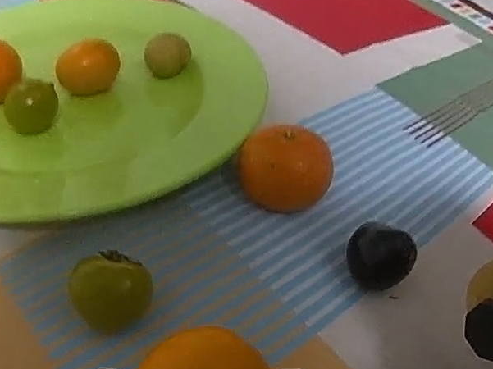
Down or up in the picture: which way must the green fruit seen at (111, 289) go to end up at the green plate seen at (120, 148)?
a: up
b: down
a
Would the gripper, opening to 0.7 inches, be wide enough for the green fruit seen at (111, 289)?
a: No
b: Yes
a
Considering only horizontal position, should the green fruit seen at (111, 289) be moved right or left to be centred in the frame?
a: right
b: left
a
